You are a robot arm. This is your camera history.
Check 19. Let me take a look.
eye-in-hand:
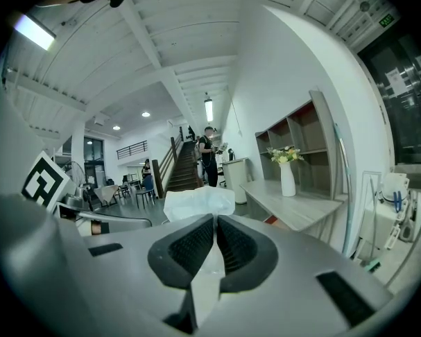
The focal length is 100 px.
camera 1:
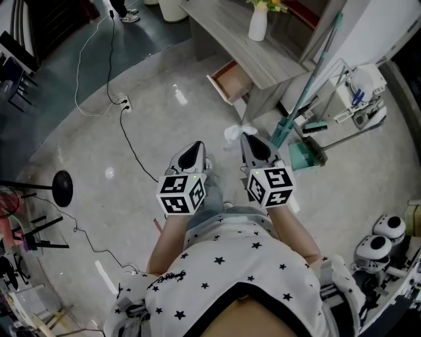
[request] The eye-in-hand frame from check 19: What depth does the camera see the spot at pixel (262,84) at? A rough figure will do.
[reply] Around 87 cm.
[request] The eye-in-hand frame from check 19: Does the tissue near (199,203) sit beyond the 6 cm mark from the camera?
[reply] Yes.
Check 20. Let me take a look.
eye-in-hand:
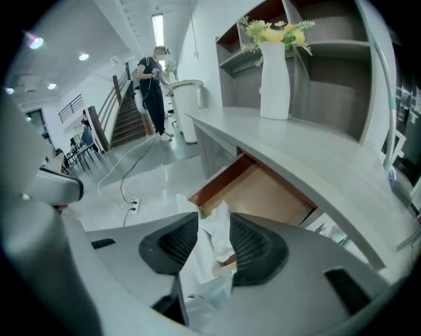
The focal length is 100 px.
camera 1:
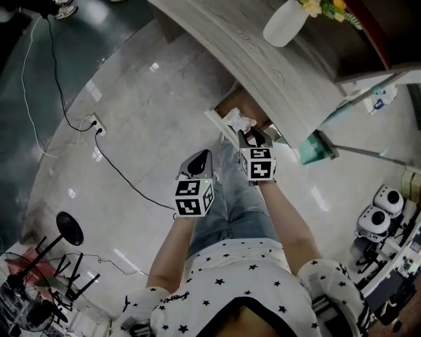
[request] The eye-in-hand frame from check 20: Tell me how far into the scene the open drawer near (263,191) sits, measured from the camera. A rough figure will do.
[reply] Around 21 cm.
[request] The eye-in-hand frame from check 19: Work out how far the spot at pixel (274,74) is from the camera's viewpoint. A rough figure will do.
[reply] Around 64 cm.
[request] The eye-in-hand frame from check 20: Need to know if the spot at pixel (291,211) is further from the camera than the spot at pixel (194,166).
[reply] No.
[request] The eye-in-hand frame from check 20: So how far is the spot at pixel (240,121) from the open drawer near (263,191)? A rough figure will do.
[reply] Around 19 cm.
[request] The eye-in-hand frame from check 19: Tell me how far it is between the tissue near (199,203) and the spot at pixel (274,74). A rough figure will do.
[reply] Around 118 cm.
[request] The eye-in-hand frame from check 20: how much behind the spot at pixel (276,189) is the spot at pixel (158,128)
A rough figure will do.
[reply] Around 135 cm.
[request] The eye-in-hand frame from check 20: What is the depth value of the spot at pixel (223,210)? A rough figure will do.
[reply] Around 21 cm.
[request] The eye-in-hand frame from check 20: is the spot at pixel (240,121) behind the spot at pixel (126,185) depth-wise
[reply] No.
